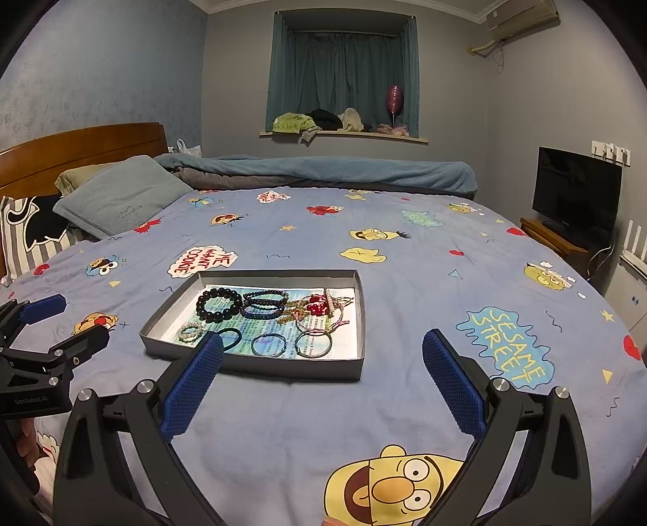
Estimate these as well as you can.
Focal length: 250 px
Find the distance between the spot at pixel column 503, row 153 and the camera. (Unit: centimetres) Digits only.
160.2
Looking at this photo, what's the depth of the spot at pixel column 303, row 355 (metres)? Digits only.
0.282
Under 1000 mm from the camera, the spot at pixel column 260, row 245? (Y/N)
Y
